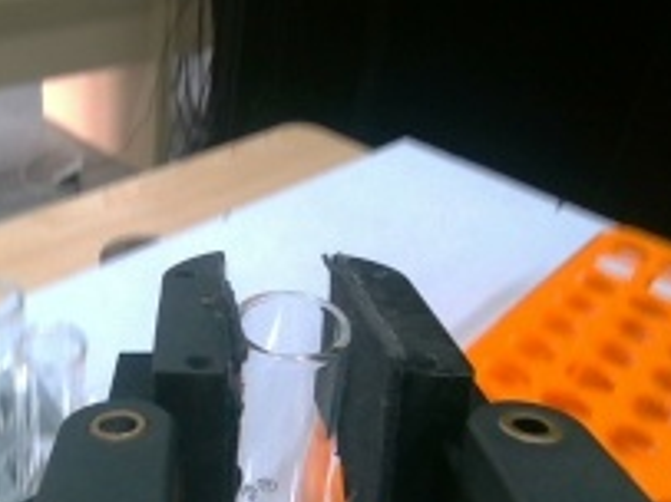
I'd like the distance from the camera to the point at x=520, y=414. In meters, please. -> 0.08 meters.
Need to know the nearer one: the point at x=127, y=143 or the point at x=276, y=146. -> Should be the point at x=276, y=146.
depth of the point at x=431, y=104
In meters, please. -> Estimated at 1.30 meters.
